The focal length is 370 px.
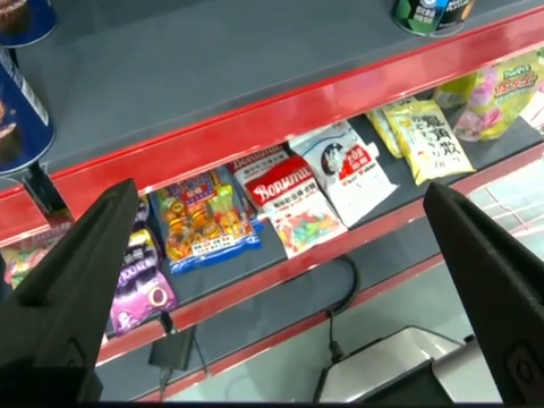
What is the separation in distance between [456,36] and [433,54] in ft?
0.089

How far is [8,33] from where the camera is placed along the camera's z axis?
0.320m

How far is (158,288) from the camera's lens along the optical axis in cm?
62.4

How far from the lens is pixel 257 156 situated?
75.4 cm

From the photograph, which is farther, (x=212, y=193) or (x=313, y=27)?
(x=212, y=193)

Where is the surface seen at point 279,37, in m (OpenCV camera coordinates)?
(0.006, -0.150, 0.339)

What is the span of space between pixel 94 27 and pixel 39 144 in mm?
150

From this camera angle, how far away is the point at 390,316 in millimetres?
1134

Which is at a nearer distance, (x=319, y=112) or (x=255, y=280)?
(x=319, y=112)

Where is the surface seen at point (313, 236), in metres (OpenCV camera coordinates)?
(0.075, 0.060, 0.694)

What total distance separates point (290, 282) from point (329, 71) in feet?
2.708

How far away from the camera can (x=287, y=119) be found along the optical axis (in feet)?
1.035

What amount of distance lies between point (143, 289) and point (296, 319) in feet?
1.741

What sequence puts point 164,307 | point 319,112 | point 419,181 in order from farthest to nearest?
point 419,181 > point 164,307 > point 319,112

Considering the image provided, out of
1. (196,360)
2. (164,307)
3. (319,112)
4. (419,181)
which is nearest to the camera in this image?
(319,112)

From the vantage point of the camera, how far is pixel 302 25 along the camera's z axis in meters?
0.350

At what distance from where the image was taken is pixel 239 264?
0.660 meters

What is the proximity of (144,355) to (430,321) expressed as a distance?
832mm

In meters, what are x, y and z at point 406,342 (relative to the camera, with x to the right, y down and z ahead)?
(0.322, 0.335, 0.903)

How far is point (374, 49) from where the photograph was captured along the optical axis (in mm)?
332

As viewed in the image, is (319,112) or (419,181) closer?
(319,112)

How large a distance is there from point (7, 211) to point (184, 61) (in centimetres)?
18.3

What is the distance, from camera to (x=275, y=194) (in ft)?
2.278
